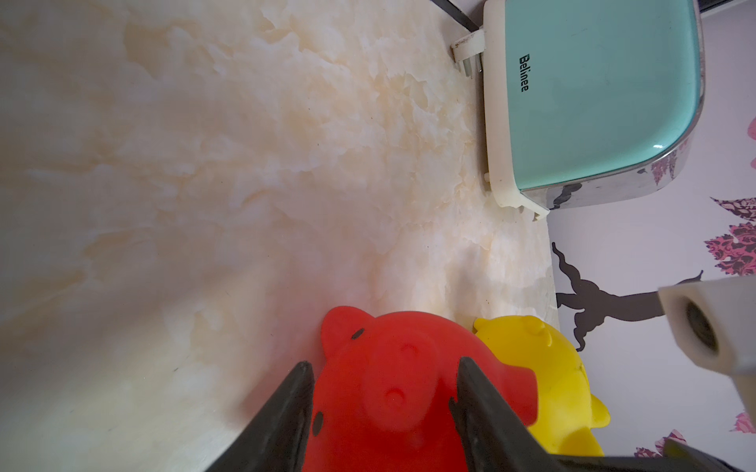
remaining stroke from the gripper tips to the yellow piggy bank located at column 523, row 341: 10.3cm
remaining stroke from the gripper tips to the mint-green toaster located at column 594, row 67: 25.8cm
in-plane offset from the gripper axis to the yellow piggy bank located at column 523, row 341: 12.5cm to the right and 10.3cm down
